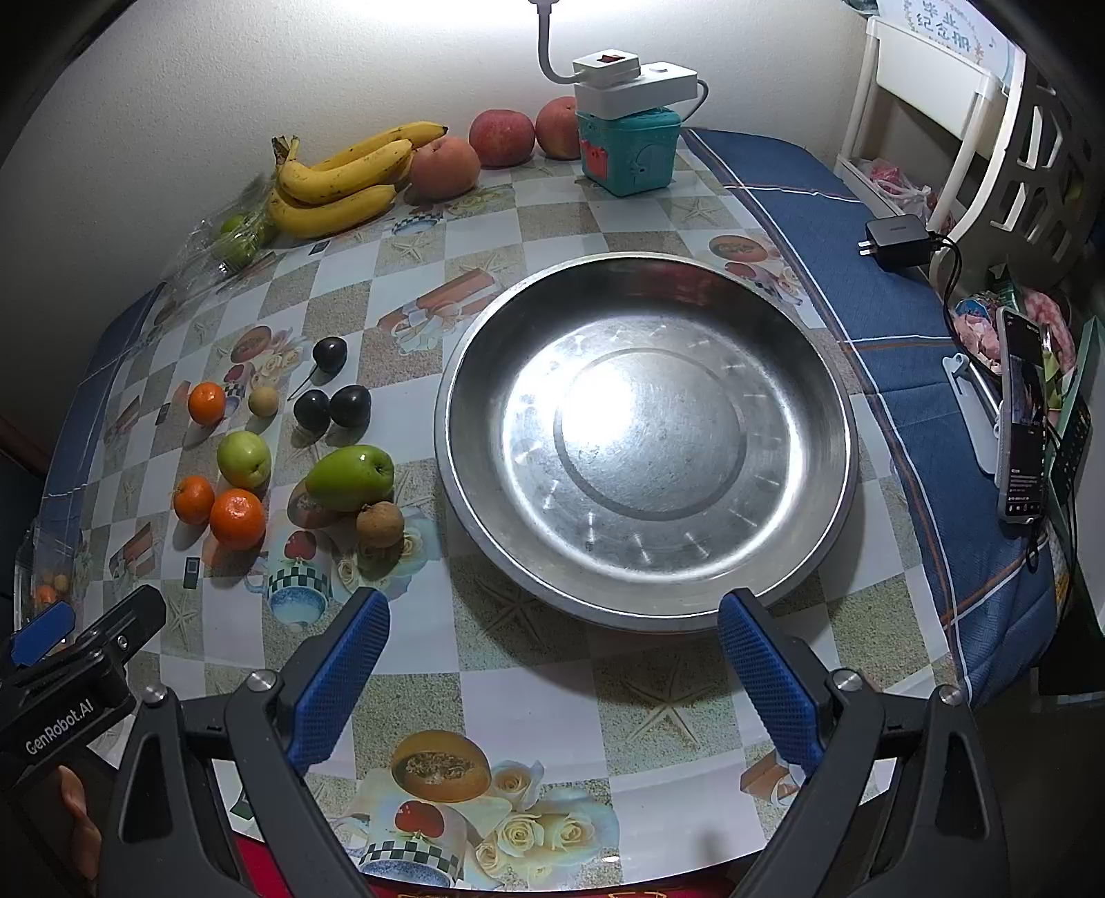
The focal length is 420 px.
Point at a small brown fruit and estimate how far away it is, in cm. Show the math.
Position in the image: (381, 522)
Endpoints: (375, 503), (386, 548)
Size in pixels = √((386 − 375)² + (548 − 503)²) = 46 px
Actual size ≈ 2.4 cm
Depth = focal length × actual size / size in pixels = 420 × 2.4 / 46 = 21.9 cm
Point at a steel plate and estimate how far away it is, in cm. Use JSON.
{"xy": [646, 441], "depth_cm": 23.8}
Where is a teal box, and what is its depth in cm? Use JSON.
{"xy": [627, 154], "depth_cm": 29.1}
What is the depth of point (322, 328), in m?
0.305
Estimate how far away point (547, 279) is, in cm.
25.4
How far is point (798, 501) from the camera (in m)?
0.208
